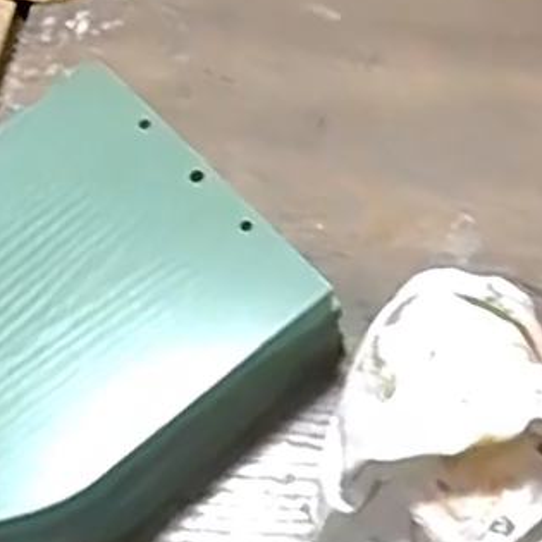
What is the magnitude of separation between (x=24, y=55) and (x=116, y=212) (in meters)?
0.165

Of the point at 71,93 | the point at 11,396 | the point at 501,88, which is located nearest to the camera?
the point at 11,396

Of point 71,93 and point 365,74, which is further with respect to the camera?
point 365,74

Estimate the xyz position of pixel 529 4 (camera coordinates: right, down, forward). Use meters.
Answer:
(0.133, -0.137, 0.533)

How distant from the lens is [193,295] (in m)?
0.400

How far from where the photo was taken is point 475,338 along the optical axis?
375 millimetres

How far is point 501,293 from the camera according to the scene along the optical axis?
0.389 meters

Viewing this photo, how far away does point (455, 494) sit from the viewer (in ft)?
1.159

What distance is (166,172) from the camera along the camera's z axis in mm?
420

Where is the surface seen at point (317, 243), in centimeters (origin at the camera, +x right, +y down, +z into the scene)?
(2.1, -1.2, 47.4)

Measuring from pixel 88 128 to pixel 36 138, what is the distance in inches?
0.80

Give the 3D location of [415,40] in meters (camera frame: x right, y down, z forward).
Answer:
(0.072, -0.115, 0.524)

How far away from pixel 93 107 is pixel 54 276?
2.88 inches

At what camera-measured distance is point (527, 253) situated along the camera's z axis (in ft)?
1.532

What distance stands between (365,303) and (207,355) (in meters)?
0.099

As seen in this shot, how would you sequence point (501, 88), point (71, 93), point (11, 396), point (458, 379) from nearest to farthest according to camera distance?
point (458, 379)
point (11, 396)
point (71, 93)
point (501, 88)

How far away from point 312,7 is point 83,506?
28.1cm

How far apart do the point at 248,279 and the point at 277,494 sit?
0.089 metres

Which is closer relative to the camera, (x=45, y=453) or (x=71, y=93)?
(x=45, y=453)

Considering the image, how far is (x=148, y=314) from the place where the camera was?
39.9 cm

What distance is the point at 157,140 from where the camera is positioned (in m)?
0.430

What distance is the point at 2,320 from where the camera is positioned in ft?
1.309

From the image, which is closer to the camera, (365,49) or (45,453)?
(45,453)
